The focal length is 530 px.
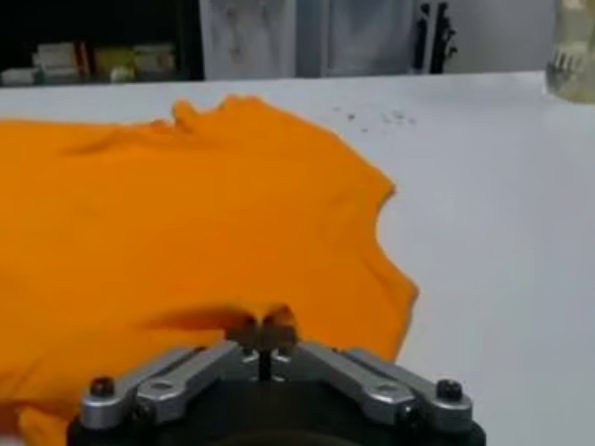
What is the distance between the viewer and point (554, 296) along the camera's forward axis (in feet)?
1.198

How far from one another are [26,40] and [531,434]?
2.189m

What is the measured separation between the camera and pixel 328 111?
645 mm

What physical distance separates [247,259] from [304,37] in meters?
1.731

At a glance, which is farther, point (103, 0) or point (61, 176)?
point (103, 0)

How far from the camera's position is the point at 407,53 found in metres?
2.048

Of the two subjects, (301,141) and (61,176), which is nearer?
(61,176)

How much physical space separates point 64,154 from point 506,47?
75.66 inches

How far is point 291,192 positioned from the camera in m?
0.470

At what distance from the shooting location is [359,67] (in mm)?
2067

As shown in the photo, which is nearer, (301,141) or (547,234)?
(547,234)

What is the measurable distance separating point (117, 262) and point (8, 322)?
8.7 cm

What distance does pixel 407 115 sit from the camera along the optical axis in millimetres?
634

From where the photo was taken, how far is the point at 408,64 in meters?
2.061

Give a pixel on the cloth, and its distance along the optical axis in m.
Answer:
(67, 230), 0.417 m

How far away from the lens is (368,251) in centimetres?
39.3

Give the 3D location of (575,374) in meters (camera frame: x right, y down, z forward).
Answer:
(0.151, 0.083, 0.309)

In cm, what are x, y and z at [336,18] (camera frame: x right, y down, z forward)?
(14.3, -76.8, 197.1)
